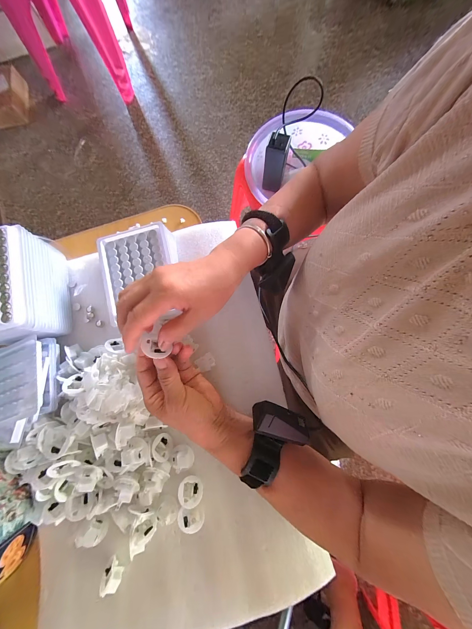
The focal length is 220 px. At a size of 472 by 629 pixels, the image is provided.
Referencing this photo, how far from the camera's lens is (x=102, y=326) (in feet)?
1.081

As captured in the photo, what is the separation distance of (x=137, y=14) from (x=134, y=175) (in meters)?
1.205

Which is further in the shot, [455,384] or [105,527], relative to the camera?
[105,527]

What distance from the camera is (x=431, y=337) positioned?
0.526 ft

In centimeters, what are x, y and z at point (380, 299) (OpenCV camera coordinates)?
(13.0, -1.3, 19.4)

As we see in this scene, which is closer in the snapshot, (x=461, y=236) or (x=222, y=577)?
(x=461, y=236)

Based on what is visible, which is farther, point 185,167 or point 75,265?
point 185,167

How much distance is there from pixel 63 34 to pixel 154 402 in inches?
98.34

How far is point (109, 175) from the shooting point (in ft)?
3.996

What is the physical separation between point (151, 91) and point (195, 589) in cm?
205.5

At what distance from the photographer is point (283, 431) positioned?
251 millimetres

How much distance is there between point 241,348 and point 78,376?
0.227 meters

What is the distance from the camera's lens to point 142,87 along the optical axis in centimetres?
132.9

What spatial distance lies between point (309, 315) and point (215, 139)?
1393mm

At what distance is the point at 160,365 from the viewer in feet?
0.781

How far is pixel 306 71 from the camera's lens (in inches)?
54.50

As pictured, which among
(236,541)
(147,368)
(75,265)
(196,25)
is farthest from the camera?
(196,25)

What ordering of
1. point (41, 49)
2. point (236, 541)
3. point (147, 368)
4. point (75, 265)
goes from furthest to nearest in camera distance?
1. point (41, 49)
2. point (75, 265)
3. point (236, 541)
4. point (147, 368)

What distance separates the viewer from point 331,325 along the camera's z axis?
23.5 cm

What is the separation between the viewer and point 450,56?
0.501 feet

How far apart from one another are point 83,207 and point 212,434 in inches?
56.86

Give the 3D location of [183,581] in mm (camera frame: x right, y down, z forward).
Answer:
(-64, 331, 269)

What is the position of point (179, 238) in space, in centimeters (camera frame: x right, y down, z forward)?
(-8.8, -12.0, 34.1)
